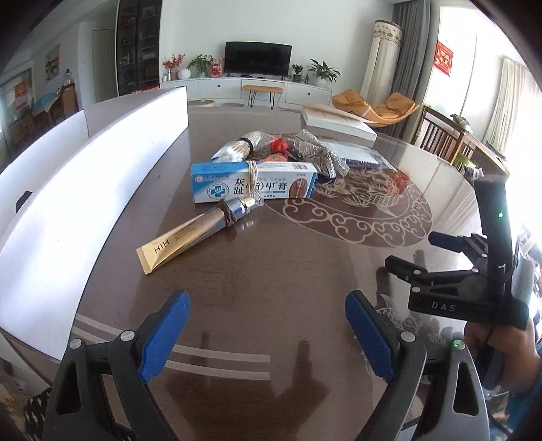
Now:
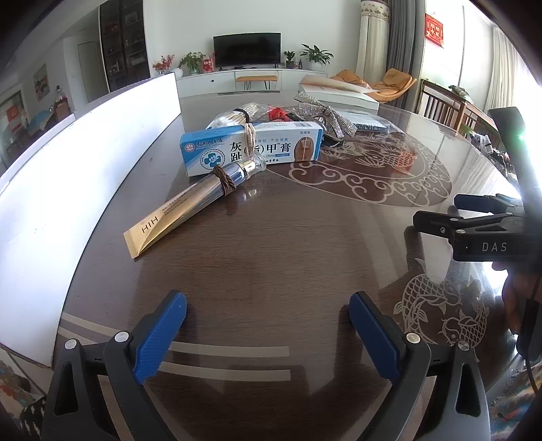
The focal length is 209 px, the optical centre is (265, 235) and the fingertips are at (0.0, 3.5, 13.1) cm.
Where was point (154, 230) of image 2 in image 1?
[165, 251]
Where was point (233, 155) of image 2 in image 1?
[236, 189]
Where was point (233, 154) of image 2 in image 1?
[236, 188]
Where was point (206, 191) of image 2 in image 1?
[212, 222]
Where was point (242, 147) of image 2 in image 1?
[244, 183]
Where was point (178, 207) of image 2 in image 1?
[187, 234]
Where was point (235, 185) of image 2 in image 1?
[236, 219]
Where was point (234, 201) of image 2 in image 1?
[233, 231]
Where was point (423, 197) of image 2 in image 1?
[399, 237]
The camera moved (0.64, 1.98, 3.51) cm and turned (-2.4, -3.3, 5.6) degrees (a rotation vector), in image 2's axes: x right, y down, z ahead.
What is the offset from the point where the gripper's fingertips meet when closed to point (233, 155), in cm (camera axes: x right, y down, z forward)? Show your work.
Match in image 1: (236, 189)
Lens distortion: too large to triangulate
Depth ≈ 19.3 cm
Right of the camera ≈ -3.1 cm
Down from the camera ≈ -7.9 cm
Offset = (right, down, depth) − fingertips = (-3.1, -7.9, 19.3) − (0.0, 3.5, 13.1) = (-3.1, -11.4, 6.2) cm
If I closed now, would that point be between the fingertips? no
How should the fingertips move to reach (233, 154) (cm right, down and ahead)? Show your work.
Match in image 1: (236, 188)
Lens distortion: too large to triangulate
Depth ≈ 19.3 cm
Right of the camera ≈ -3.1 cm
Down from the camera ≈ -8.0 cm
Offset = (right, down, depth) − fingertips = (-3.1, -8.0, 19.3) − (0.0, 3.5, 13.1) = (-3.1, -11.5, 6.2) cm
If I closed now, would that point be between the fingertips? no
